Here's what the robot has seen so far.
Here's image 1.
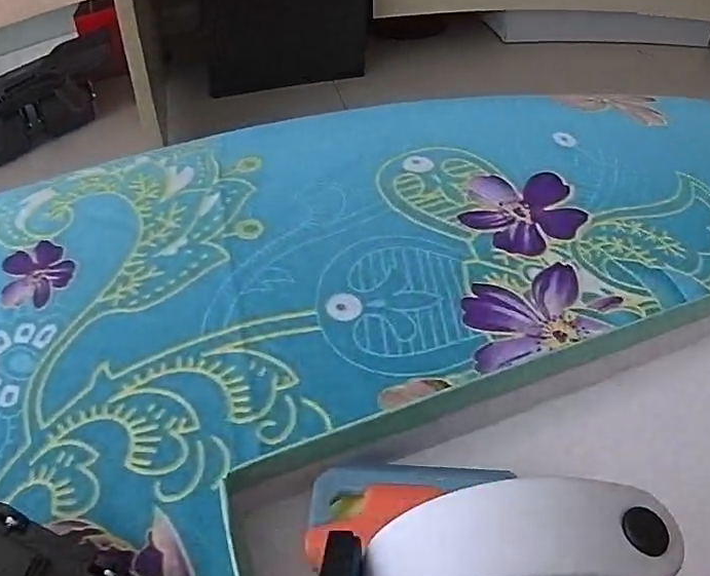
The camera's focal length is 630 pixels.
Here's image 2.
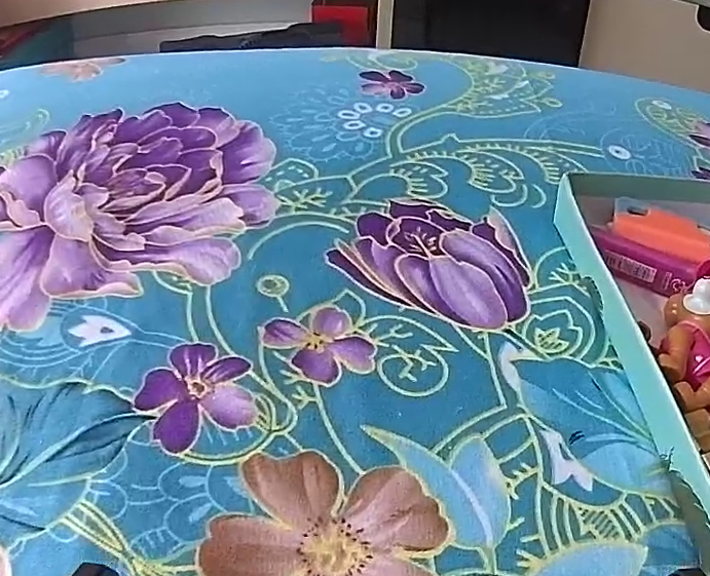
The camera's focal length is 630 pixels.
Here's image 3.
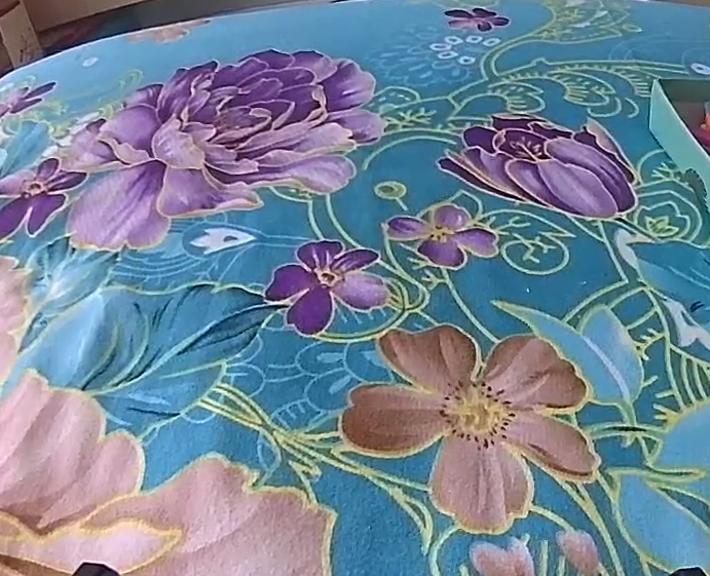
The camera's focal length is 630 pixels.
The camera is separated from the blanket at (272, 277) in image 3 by 24.3 centimeters.
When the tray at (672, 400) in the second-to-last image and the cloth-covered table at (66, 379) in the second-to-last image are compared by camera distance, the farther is the cloth-covered table.
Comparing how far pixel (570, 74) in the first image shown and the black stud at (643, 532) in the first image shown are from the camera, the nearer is the black stud at (643, 532) in the first image shown.
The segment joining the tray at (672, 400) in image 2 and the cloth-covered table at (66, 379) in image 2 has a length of 22.2 centimeters.
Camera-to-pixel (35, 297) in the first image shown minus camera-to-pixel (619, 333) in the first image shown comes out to 5.1 centimeters.
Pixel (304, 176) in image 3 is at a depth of 29.9 centimeters.
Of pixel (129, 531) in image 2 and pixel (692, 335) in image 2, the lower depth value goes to pixel (129, 531) in image 2.
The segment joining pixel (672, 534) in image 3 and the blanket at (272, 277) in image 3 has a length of 16.8 centimeters.
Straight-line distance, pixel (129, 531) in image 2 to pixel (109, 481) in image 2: 2.2 centimeters.
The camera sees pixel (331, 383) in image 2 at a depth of 22.9 centimeters.
